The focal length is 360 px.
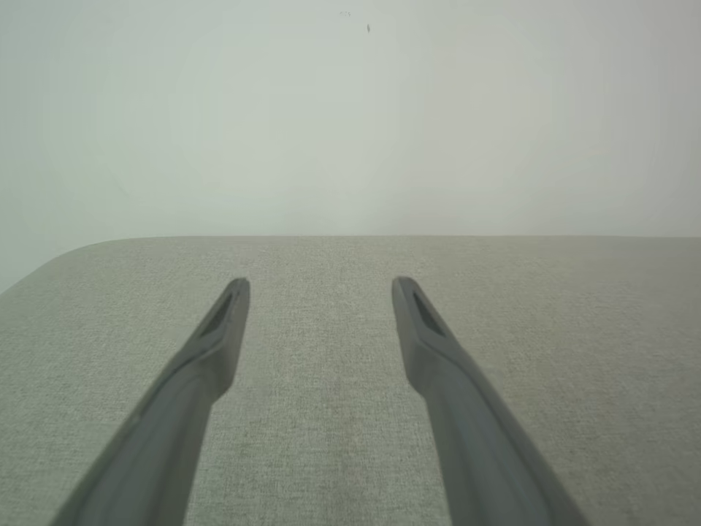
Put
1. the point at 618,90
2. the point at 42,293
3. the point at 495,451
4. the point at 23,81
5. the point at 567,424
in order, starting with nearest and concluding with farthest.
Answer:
the point at 495,451 < the point at 567,424 < the point at 42,293 < the point at 23,81 < the point at 618,90

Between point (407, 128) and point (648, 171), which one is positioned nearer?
point (407, 128)

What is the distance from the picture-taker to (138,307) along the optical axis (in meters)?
0.302

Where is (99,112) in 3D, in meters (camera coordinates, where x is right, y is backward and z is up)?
(-0.391, -0.523, 0.236)

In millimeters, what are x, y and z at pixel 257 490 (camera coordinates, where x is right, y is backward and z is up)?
(-49, -177, -120)

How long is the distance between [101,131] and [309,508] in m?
0.620

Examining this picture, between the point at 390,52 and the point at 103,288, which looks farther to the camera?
the point at 390,52

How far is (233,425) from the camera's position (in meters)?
0.206

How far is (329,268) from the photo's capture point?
371 millimetres

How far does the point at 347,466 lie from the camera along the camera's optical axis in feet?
0.627

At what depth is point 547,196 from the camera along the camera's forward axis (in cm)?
65.0

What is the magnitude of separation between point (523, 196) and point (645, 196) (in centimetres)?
22.5

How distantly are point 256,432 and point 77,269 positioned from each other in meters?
0.321

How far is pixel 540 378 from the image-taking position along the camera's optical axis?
252mm

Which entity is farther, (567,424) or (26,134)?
(26,134)

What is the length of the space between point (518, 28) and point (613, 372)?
498mm

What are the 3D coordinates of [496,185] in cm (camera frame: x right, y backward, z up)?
(24.8, -63.3, 13.2)

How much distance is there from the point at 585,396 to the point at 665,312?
0.158 m

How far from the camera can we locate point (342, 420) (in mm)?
214

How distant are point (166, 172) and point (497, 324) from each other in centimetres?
54.5

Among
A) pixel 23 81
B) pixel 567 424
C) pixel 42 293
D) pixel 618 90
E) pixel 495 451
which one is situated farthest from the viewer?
pixel 618 90

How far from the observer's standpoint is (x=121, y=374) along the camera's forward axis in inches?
9.24

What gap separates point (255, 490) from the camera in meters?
0.177
